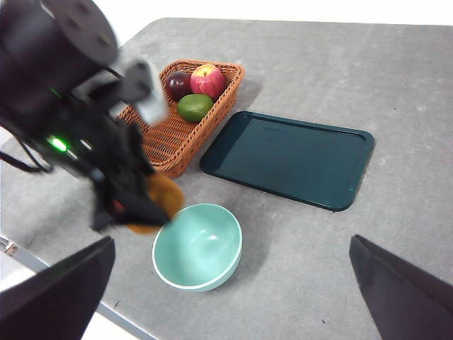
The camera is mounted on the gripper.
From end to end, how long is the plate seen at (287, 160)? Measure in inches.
About 10.6in, I think.
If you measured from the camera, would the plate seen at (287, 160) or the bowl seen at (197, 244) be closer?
That's the bowl.
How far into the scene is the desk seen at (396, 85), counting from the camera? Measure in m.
I'd say 0.596m.
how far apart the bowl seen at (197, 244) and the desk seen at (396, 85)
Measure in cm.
Looks like 46.3cm.
